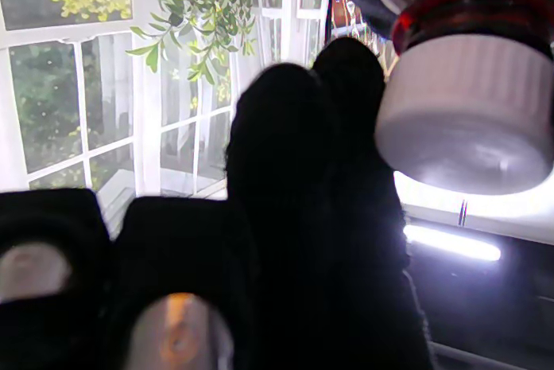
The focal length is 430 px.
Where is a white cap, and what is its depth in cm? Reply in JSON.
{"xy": [463, 118], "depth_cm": 9.0}
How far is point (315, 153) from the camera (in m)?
0.10
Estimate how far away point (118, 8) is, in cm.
60.6
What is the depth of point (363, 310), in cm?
9.4
